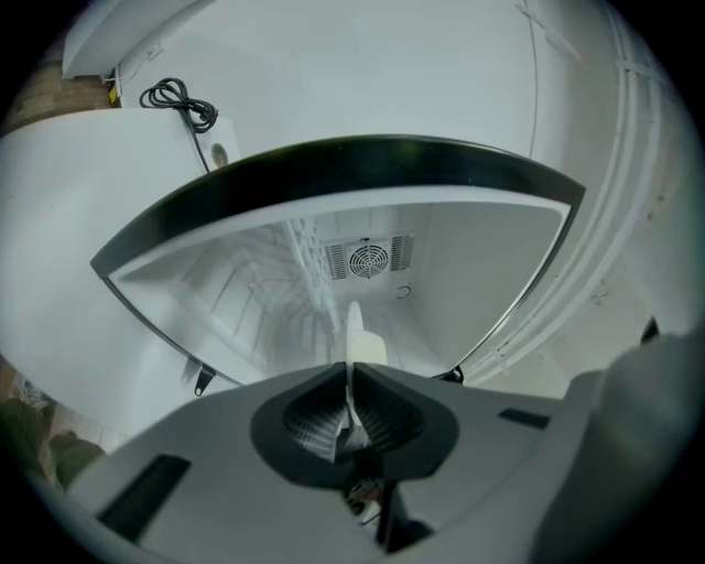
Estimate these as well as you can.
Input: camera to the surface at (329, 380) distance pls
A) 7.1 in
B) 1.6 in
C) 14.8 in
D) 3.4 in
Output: D
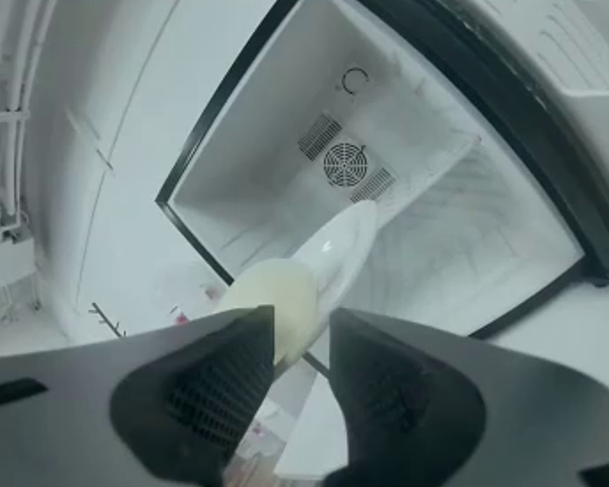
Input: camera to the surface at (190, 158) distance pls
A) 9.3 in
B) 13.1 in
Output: B
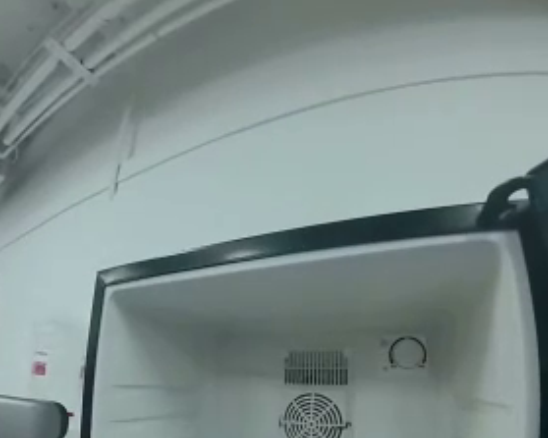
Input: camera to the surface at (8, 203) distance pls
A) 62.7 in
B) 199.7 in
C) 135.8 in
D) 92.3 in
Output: D
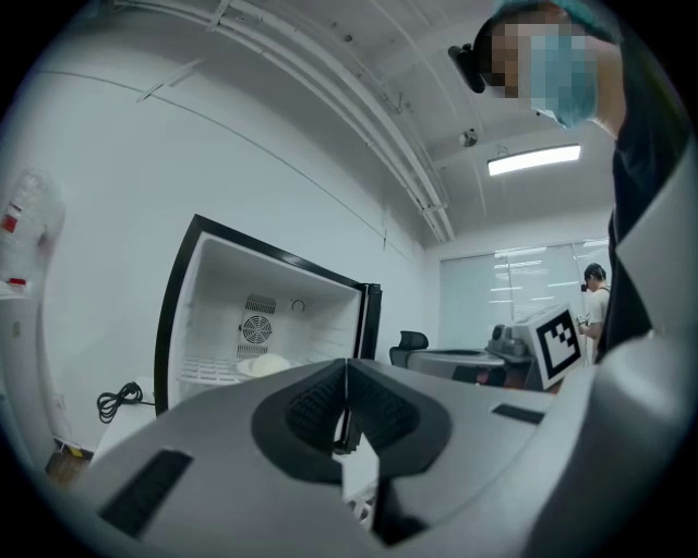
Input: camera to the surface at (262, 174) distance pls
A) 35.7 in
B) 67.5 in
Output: A
